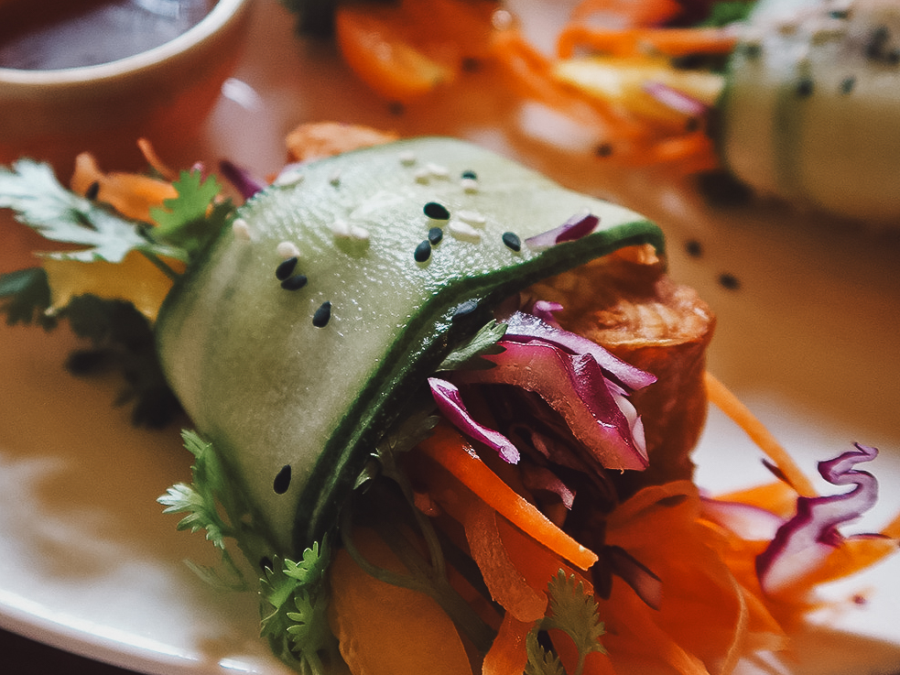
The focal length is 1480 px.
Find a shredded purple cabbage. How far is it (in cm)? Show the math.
Pixel: (573, 397)
Opposite edges: (503, 345), (647, 458)
Apparent size = √((647 - 503)² + (458 - 345)²) = 183 px
Real size ≈ 2.5 cm
Distance from the camera = focal length × real size / apparent size = 1480 × 2.5 / 183 = 20.2 cm
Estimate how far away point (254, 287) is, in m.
0.222
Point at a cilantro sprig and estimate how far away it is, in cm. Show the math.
Pixel: (103, 244)
Opposite edges: (32, 160), (172, 414)
Apparent size = √((172 - 32)² + (414 - 160)²) = 290 px
Real size ≈ 4.6 cm
Distance from the camera = focal length × real size / apparent size = 1480 × 4.6 / 290 = 23.5 cm
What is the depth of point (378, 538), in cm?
20.8
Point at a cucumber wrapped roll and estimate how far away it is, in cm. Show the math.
Pixel: (354, 310)
Opposite edges: (207, 435), (529, 170)
Apparent size = √((529 - 207)² + (435 - 170)²) = 417 px
Real size ≈ 6.1 cm
Distance from the camera = focal length × real size / apparent size = 1480 × 6.1 / 417 = 21.6 cm
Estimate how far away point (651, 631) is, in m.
0.203
